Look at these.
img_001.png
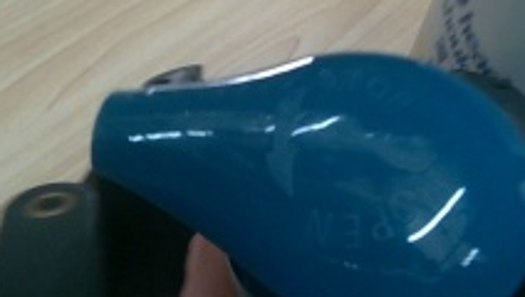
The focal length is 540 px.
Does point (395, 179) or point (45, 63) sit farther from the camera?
point (45, 63)
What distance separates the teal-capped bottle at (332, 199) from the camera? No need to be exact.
around 7 centimeters
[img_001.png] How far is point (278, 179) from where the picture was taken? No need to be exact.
around 7 centimeters
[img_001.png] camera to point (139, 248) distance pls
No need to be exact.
around 9 centimeters
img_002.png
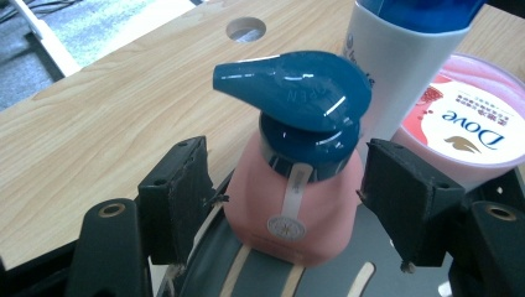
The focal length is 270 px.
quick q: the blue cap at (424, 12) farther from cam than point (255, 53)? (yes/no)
no
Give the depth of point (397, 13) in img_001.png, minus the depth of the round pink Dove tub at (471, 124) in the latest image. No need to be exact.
9 centimeters
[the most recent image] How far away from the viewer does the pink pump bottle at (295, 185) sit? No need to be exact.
around 11 centimeters
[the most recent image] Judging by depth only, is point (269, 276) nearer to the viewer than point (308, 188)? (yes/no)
no
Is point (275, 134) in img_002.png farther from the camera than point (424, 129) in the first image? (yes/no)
yes
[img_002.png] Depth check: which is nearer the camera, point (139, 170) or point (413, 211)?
point (413, 211)
